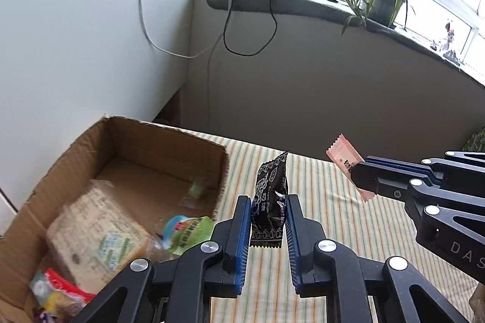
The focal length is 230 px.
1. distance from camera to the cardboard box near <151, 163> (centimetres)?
25.7
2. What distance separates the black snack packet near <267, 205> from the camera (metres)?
0.109
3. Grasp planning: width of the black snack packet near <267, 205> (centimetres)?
1.6
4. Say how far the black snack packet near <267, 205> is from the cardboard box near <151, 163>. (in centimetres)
20.5
